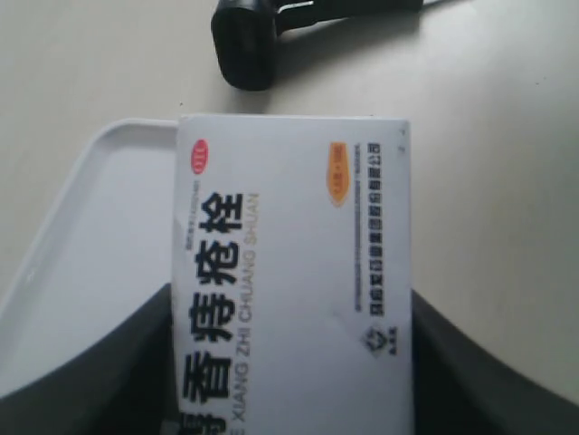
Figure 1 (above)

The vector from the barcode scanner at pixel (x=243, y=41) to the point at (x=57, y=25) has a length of 0.247 m.
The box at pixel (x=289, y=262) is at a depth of 0.092 m.
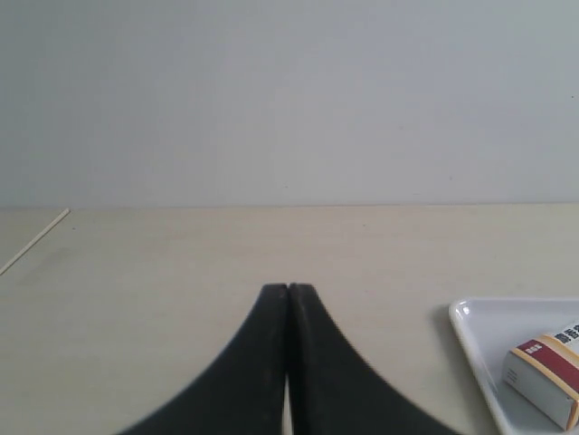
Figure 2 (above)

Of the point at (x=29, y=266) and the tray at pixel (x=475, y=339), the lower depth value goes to the tray at pixel (x=475, y=339).
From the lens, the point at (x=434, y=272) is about 0.536 m away.
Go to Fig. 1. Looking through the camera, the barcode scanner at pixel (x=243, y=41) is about 0.302 m away.
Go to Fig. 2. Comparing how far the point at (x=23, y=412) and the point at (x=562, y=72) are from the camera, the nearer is the point at (x=23, y=412).
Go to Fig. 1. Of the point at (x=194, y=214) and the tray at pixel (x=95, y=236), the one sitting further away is the tray at pixel (x=95, y=236).
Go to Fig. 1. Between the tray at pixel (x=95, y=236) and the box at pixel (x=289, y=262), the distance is 0.240 m.
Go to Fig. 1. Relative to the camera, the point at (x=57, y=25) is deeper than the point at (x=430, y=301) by 0.207 m.
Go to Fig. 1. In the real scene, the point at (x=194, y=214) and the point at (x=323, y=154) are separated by 0.031 m, point to point.
